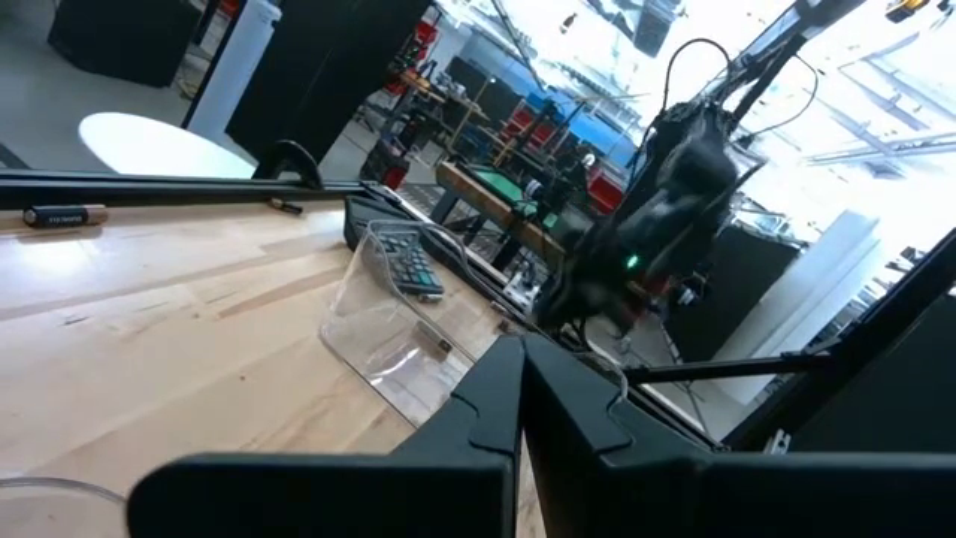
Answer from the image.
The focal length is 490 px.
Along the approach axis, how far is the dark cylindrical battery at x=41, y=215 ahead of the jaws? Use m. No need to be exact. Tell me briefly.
About 0.22 meters.
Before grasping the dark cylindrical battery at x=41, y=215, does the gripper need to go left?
yes
